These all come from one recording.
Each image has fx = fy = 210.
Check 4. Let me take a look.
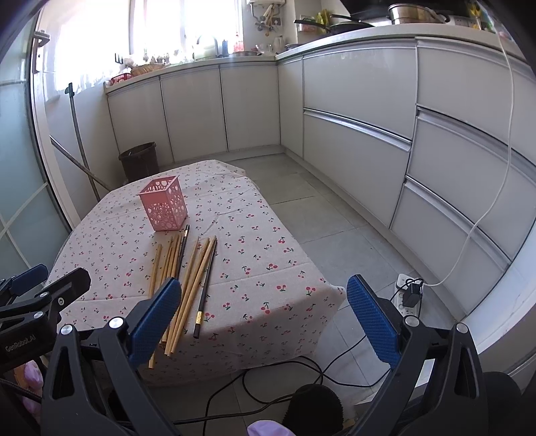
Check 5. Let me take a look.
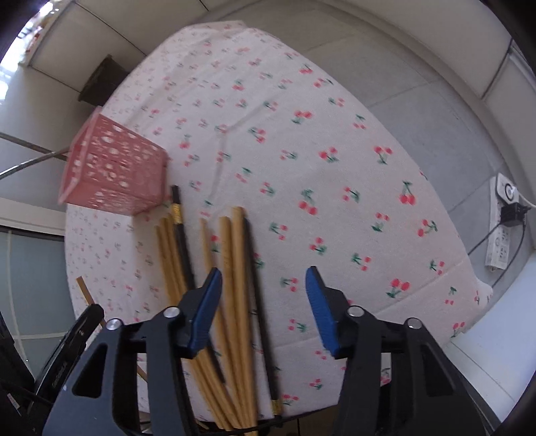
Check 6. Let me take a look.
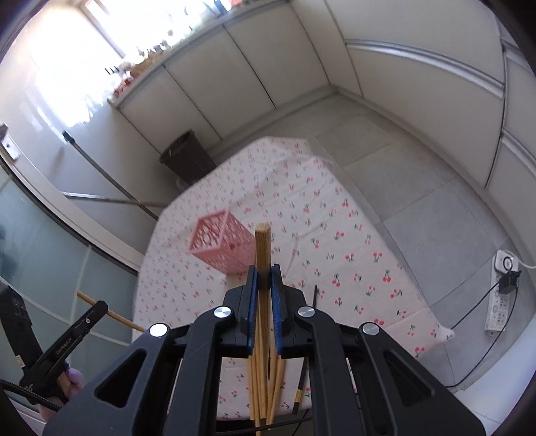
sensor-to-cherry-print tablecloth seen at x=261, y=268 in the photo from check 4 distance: 334 mm
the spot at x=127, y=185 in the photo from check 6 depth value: 853 mm
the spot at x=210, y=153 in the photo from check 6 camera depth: 1327 mm
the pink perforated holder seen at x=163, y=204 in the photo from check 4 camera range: 389 mm
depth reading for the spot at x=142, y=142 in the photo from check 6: 1089 mm
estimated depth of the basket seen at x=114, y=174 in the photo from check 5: 141 mm
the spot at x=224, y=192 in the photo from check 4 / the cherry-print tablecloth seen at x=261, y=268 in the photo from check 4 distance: 290 mm
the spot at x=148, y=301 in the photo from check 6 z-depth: 469 mm
